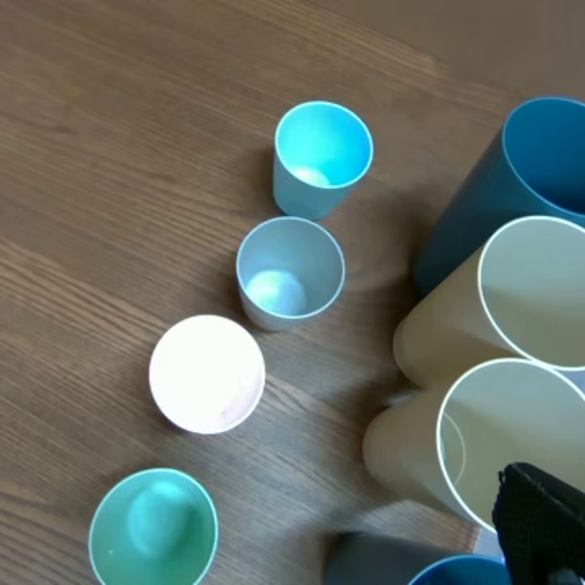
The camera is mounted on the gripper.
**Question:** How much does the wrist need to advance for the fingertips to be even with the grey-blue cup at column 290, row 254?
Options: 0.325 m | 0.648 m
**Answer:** 0.325 m

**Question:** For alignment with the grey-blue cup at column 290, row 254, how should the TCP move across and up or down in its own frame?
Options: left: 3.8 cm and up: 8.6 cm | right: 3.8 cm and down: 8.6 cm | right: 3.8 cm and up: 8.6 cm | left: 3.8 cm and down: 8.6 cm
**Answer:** right: 3.8 cm and down: 8.6 cm

